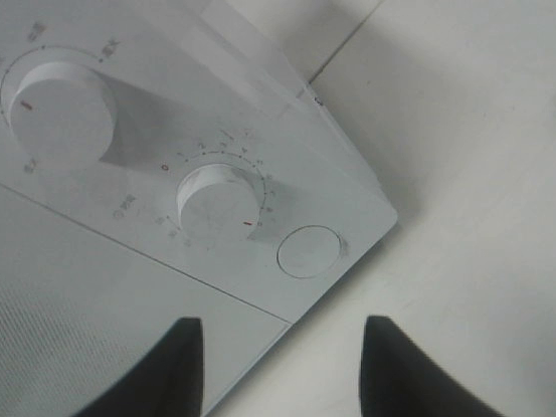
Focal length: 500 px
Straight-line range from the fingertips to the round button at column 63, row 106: 127 mm.
